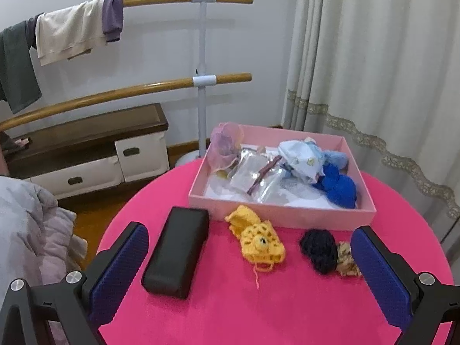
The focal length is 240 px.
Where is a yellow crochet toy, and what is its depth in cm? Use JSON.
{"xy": [261, 245], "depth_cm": 29.2}
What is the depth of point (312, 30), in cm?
131.5
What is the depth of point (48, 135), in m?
1.08
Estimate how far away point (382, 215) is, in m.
0.39
